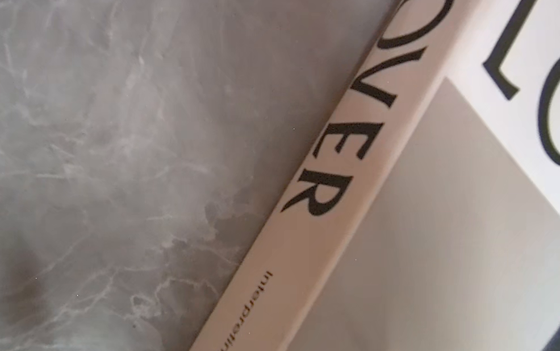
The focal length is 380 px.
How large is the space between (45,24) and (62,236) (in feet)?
0.186

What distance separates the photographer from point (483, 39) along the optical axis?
0.127 meters

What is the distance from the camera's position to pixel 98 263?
110 millimetres

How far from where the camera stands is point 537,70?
138 millimetres

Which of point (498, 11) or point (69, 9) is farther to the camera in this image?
point (498, 11)

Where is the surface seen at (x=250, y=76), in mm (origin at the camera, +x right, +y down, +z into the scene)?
(-11, -31, 131)

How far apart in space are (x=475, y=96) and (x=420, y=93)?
0.062 ft

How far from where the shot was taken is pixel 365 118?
4.99 inches

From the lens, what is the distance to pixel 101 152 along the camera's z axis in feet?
0.358

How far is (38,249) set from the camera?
10.2 centimetres

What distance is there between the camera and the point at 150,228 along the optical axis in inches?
4.62

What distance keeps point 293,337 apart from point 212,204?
0.160 feet

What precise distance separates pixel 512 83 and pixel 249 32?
8.4 cm

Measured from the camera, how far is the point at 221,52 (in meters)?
0.125

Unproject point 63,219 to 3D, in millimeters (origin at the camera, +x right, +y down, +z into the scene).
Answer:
(-65, 12, 105)

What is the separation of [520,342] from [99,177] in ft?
0.496

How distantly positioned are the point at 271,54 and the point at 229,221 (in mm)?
55

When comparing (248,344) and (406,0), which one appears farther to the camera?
(406,0)

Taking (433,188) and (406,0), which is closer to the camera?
(433,188)

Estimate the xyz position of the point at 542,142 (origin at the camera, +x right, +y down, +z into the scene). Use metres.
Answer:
(0.084, -0.009, 0.141)

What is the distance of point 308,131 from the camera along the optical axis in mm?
143
